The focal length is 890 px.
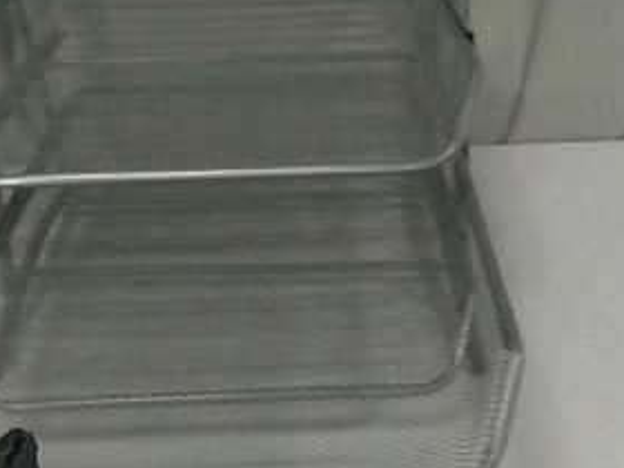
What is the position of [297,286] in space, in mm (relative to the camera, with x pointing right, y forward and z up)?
(-10, 594, -35)

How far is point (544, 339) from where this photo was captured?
21.49 inches

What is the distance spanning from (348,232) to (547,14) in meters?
0.239

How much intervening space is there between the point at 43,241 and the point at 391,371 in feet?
0.779

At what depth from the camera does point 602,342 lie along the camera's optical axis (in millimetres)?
543

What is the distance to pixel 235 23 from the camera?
69.8 cm

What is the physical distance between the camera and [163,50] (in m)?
0.706

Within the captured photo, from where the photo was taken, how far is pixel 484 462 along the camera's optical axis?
337mm

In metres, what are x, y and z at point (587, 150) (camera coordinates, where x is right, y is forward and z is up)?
(0.235, 0.763, 0.072)

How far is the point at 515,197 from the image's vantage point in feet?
2.289

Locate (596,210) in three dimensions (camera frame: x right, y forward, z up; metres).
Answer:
(0.216, 0.679, 0.018)

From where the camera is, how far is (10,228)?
19.53 inches

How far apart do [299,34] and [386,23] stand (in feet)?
0.227

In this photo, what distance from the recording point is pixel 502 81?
739mm

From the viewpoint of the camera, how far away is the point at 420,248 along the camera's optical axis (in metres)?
0.633
